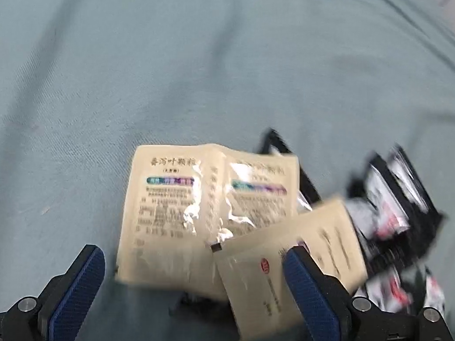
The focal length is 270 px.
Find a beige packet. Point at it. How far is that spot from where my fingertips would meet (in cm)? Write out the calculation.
Where the fingertips would meet: pixel (194, 246), depth ≈ 13.1 cm
Beige packet: pixel (187, 199), depth ≈ 12.8 cm
Forward = object depth - fingertip depth = 12.8 - 13.1 = -0.3 cm
Right of the fingertips ≈ -0.3 cm
Down from the fingertips ≈ -2.3 cm
Distance = sqrt(forward^2 + right^2 + down^2) = sqrt((-0.3)^2 + (-0.3)^2 + (-2.3)^2) = 2.3 cm
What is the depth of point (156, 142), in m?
0.154
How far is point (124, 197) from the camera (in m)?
0.144
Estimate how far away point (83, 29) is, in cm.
16.6
